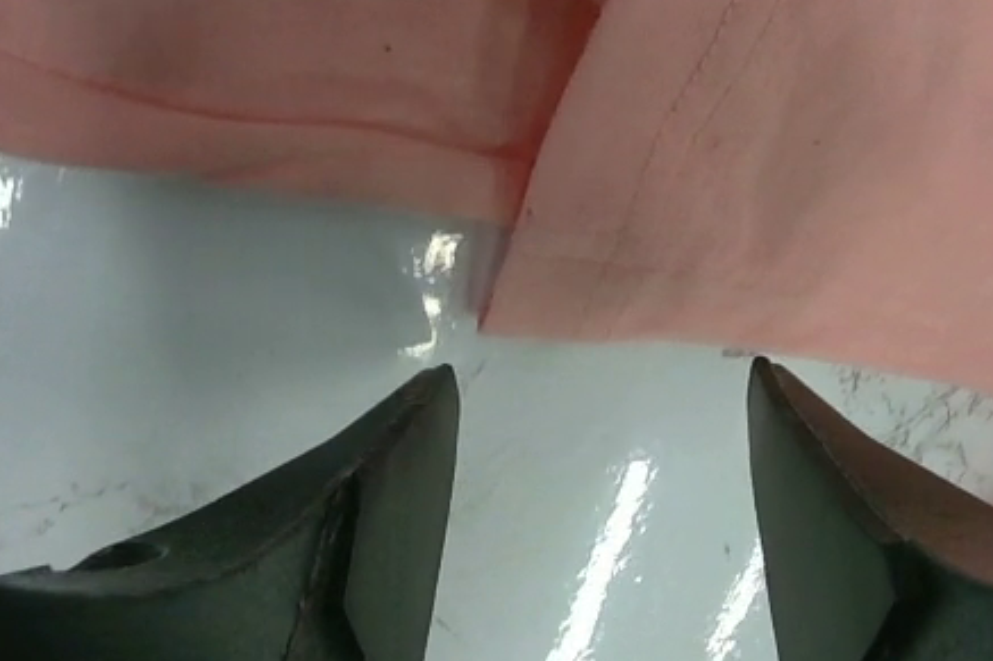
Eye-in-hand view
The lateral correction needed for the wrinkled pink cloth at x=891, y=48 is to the right.
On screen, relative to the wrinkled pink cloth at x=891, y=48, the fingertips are lower.
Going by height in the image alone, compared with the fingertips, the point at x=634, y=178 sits higher.
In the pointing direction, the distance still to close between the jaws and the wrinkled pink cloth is 0.055 meters.
